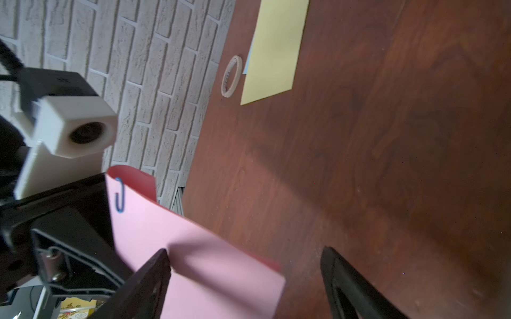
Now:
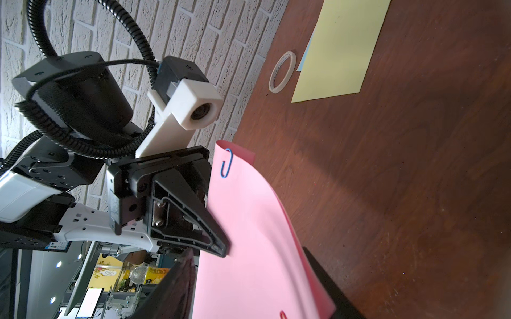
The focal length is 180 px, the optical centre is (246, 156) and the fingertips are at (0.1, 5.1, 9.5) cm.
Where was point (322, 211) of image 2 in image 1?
[270, 208]
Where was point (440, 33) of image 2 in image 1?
[344, 29]
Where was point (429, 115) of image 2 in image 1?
[342, 104]
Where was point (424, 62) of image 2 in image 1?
[335, 56]
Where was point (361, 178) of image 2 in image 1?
[297, 170]
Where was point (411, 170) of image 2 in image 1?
[333, 156]
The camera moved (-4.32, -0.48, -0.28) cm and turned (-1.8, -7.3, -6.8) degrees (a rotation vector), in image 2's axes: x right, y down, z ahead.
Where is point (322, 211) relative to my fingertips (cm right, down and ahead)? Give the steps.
In image 1: (270, 208)
Lens distortion: small
Without the rotation = (270, 208) rotated by (1.8, 7.3, 6.8) degrees = (287, 207)
Parallax in x = 287 − 322 = -35 px
Pixels from centre = 287 − 246 = 41 px
Depth = (focal length × move right − pixels from centre × move ahead) / parallax = (180 × (-4.32) − 41 × (-0.28)) / (-35) = (-777.6 − (-11.48)) / (-35) = -766.12 / (-35) = 21.9 cm
Right of the camera ≈ 9.2 cm
Down from the camera ≈ 6.2 cm
Offset = (right, down, depth) − fingertips = (9.2, 6.2, 21.9) − (0.1, 5.1, 9.5) = (9.1, 1.1, 12.4) cm
Would closing now pinch that exact spot? no
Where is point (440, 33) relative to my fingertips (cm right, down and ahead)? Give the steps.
In image 1: (344, 29)
Lens distortion: small
Without the rotation = (344, 29) rotated by (1.8, 7.3, 6.8) degrees = (396, 24)
Parallax in x = 396 − 440 = -44 px
Pixels from centre = 396 − 246 = 150 px
Depth = (focal length × move right − pixels from centre × move ahead) / parallax = (180 × (-4.32) − 150 × (-0.28)) / (-44) = (-777.6 − (-42)) / (-44) = -735.6 / (-44) = 16.7 cm
Right of the camera ≈ 18.1 cm
Down from the camera ≈ -10.7 cm
Offset = (right, down, depth) − fingertips = (18.1, -10.7, 16.7) − (0.1, 5.1, 9.5) = (18.0, -15.8, 7.2) cm
Would closing now pinch that exact spot? no
